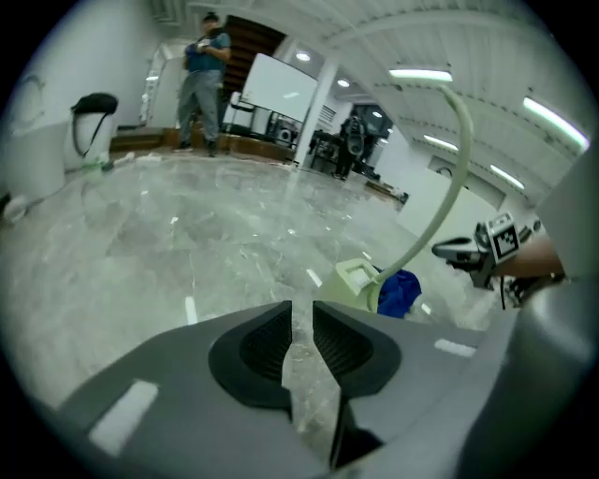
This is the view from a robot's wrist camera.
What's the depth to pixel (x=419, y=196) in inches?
It's 38.1 inches away.
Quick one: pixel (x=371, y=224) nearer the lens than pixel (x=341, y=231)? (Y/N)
N
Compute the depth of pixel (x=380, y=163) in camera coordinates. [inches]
Its depth is about 227.6 inches.
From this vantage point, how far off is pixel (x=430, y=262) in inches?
Pixel (x=430, y=262) sits about 25.7 inches away.
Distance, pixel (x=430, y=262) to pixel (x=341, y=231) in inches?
~23.9 inches
